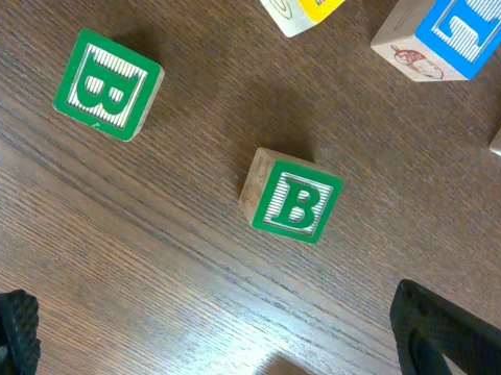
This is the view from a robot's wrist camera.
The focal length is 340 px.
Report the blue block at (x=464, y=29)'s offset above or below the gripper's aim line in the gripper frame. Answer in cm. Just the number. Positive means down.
-7.0
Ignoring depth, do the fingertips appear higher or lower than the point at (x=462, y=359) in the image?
higher
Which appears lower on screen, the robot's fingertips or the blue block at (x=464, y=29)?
the robot's fingertips
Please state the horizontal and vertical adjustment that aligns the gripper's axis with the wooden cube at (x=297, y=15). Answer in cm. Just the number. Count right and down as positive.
[3.6, -7.5]
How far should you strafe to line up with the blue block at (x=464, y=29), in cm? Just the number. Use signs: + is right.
9.5
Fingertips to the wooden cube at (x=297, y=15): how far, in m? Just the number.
0.109
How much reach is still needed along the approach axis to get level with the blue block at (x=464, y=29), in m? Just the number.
0.064
